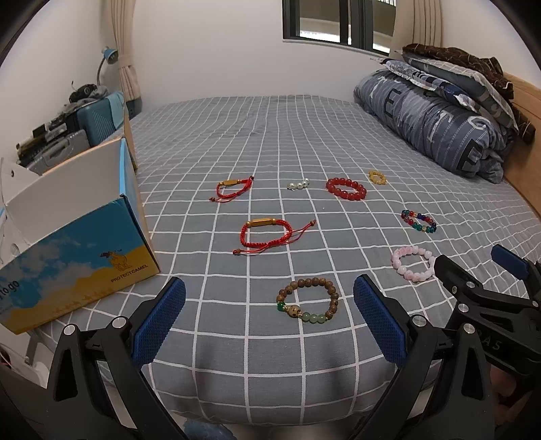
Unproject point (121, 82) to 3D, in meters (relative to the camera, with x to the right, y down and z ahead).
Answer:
(-0.927, -0.878, 0.824)

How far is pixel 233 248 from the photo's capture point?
263 mm

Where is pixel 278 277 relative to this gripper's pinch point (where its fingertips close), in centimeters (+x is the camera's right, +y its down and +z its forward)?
(1.0, 2.7, 9.5)

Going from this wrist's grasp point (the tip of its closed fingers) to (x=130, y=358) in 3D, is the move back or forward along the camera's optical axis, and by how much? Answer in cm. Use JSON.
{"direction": "back", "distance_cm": 8.5}

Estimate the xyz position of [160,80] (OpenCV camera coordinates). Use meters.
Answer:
(-0.707, -0.928, 0.984)

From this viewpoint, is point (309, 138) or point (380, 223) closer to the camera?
point (380, 223)

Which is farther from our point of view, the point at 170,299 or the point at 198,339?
the point at 198,339

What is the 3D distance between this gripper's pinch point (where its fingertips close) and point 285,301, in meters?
0.09

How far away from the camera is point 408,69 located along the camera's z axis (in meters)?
0.58

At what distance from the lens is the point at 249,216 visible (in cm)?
30.8

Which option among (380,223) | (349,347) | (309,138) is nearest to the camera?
(349,347)

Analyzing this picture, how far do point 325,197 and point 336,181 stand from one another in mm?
69

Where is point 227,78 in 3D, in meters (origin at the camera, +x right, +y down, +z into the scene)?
(-0.251, -0.871, 1.027)

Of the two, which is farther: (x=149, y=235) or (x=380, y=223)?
(x=380, y=223)

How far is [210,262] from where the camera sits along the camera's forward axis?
24.4 centimetres

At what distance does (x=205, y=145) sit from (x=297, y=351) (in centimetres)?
61.6

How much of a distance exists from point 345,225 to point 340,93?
1185 millimetres

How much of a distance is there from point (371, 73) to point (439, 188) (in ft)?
3.45

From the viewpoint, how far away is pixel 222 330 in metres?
0.17

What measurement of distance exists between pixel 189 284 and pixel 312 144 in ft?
1.85

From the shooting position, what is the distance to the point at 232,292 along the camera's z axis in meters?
0.21

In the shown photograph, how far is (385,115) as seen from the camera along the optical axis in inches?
31.94

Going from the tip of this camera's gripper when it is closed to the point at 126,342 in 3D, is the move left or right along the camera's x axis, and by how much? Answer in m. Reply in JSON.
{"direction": "left", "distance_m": 0.053}

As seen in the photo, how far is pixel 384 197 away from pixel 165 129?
920 millimetres

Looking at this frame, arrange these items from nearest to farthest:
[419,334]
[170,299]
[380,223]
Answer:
[419,334] < [170,299] < [380,223]

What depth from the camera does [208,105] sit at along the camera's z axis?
1001 mm

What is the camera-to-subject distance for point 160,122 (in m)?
0.89
